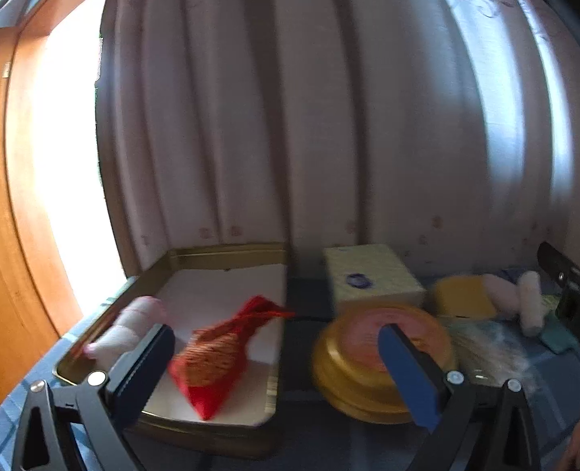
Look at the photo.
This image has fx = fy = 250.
1. From the camera, how far is the round gold tin at (347, 383), in m? Round it. Return JSON.
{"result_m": 0.14}
2. Could you tell me how far apart the gold-rimmed tray at (226, 254) and the pink-white soft roll at (121, 335) really are, in m? Round it. Return JSON.
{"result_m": 0.22}
3. Distance of the round gold tin at (347, 383) relative to the yellow sponge at (464, 298), in m? Round it. Return JSON.
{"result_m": 0.17}
4. Does the pink-white soft roll at (121, 335) appear closer to the camera than the gold-rimmed tray at (226, 254) in this picture? Return JSON.
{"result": true}
5. Now find how far pixel (372, 96) is from the pale yellow box at (375, 278). (Unit: m) Round it. Return JSON.
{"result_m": 0.23}
6. Can you tell how far the yellow sponge at (464, 298) is from the camera, in m? Round it. Return JSON.
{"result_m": 0.21}
7. Is pixel (422, 296) farther from the camera than pixel (264, 184)? Return JSON.
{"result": false}
